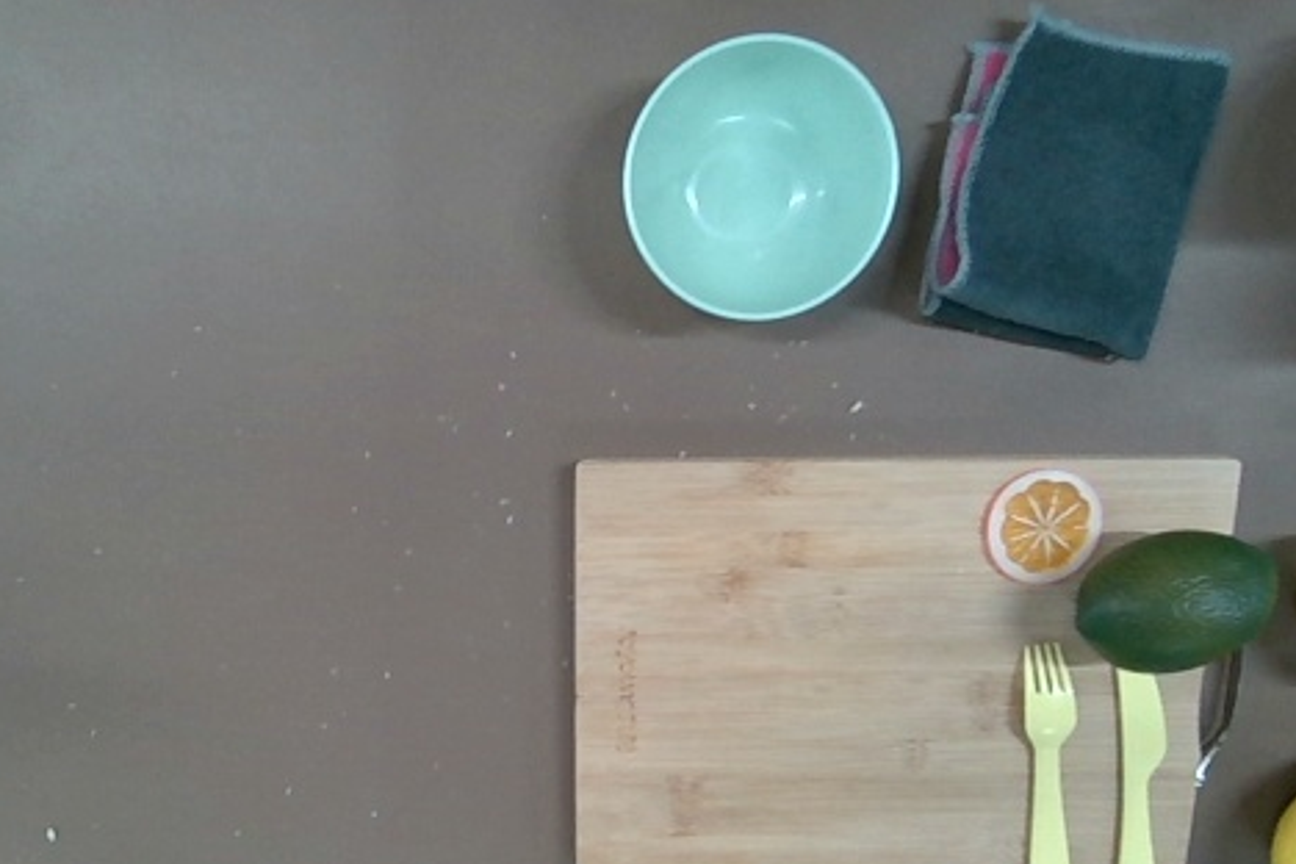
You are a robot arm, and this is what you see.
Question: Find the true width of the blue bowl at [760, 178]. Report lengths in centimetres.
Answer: 11.9 centimetres.

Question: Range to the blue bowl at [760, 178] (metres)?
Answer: 0.505 metres.

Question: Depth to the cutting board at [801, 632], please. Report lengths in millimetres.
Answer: 551 millimetres.

